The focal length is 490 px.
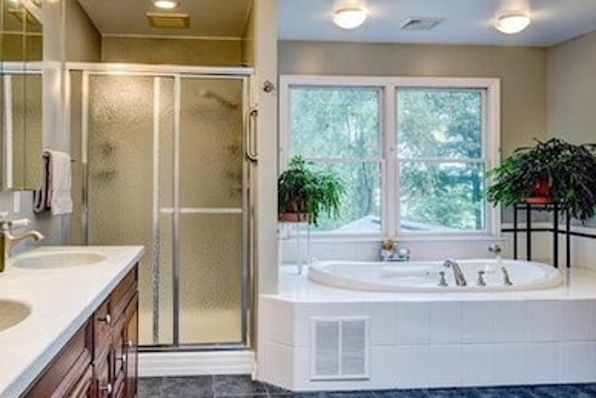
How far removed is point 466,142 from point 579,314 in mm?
1927

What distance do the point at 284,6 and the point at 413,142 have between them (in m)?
1.79

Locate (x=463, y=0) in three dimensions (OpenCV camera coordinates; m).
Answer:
(1.12, -1.36, 3.43)

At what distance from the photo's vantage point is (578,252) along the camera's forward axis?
4.42 meters

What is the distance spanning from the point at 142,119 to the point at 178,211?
641 mm

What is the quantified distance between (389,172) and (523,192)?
1.05 meters

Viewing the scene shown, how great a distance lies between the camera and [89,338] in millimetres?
1436

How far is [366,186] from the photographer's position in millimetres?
4453

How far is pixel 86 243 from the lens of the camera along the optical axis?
303cm

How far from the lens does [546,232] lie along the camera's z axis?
4664 millimetres

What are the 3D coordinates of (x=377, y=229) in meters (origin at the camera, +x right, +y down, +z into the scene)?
(0.68, 0.26, 4.46)

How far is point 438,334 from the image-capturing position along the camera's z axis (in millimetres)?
3010

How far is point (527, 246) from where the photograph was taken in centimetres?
432

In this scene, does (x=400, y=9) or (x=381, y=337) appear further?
(x=400, y=9)

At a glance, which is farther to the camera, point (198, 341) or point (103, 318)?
point (198, 341)

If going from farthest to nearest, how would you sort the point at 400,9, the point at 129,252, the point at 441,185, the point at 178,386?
the point at 441,185, the point at 400,9, the point at 178,386, the point at 129,252

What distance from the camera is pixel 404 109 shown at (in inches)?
177

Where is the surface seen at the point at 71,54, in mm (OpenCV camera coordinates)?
(-1469, -936, 3010)

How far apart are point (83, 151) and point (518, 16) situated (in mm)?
3228

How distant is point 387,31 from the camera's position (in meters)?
4.10

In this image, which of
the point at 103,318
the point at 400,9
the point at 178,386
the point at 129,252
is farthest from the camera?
the point at 400,9

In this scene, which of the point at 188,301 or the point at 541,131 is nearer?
the point at 188,301

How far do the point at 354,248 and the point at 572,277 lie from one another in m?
1.62
